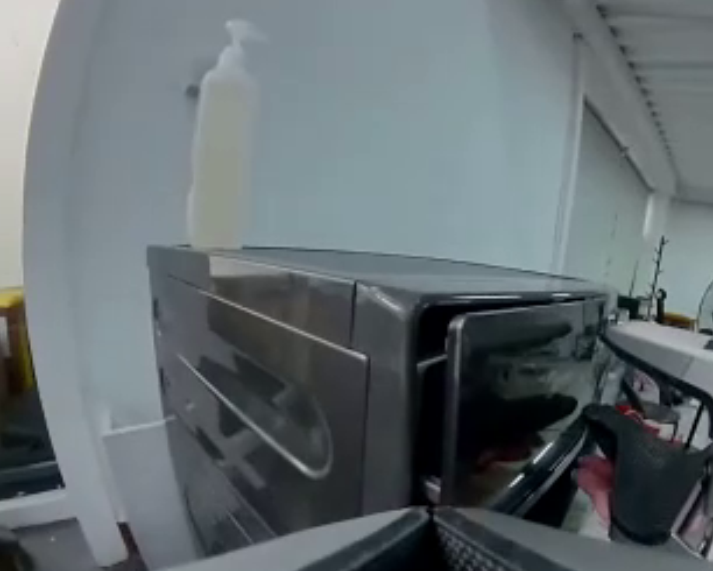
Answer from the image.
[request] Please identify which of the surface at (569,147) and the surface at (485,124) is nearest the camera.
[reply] surface at (485,124)
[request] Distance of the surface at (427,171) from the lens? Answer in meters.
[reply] 1.21
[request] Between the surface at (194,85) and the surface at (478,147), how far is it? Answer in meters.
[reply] 1.04
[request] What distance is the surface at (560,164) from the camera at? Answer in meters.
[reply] 1.81
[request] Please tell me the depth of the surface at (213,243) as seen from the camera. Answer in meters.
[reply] 0.43
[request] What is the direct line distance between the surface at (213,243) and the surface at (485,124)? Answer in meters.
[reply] 1.31
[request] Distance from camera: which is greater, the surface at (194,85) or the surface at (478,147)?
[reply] surface at (478,147)
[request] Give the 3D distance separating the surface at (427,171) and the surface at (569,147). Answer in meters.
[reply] 1.26
